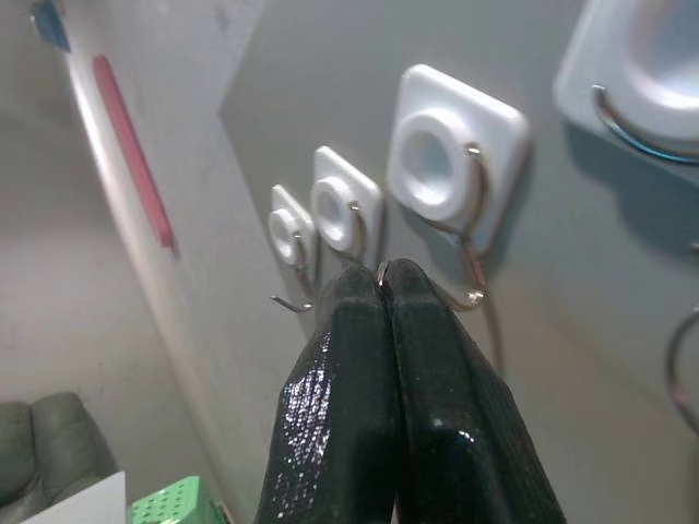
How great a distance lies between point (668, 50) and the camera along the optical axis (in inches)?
2.61

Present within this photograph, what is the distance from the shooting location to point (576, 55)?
0.249ft

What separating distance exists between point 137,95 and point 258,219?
33.8 cm

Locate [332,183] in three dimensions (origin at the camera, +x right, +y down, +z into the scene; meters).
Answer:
(-0.006, -0.026, 0.164)

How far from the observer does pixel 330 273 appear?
216 mm

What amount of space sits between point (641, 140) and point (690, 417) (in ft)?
0.170

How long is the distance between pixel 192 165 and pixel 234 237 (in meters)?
0.087

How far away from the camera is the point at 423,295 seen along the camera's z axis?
0.260 feet

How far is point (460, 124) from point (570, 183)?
30 mm

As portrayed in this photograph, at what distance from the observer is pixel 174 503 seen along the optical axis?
934 mm

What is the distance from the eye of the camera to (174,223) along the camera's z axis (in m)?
0.600

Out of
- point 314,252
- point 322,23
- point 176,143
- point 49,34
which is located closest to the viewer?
point 322,23

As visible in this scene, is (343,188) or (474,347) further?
(343,188)

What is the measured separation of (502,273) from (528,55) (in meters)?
0.051

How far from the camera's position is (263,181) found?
0.825 ft

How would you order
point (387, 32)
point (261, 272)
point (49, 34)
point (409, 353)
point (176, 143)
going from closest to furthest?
point (409, 353) < point (387, 32) < point (261, 272) < point (176, 143) < point (49, 34)

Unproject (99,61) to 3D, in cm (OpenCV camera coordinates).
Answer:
(-36.3, -28.0, 63.7)

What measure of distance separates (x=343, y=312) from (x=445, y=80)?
0.067 metres

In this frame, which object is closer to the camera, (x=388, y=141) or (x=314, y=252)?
(x=388, y=141)

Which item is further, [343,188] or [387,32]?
[343,188]

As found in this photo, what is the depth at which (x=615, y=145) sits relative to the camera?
79 millimetres

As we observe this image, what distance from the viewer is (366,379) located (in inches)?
2.40

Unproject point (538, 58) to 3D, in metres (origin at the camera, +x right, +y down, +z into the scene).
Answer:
(0.038, -0.039, 0.087)
